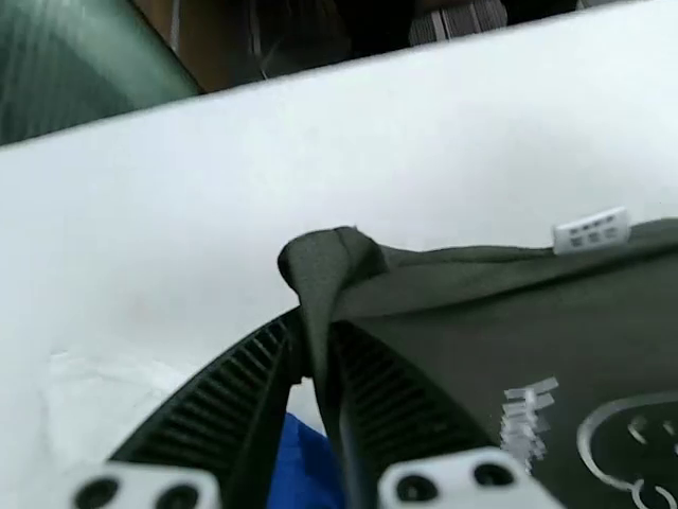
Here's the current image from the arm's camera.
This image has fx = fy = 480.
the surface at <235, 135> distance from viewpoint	37.3 cm
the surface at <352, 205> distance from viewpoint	33.0 cm
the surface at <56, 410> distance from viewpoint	32.2 cm
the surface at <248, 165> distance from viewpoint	36.0 cm
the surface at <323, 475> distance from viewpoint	26.3 cm
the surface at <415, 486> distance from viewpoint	7.4 cm
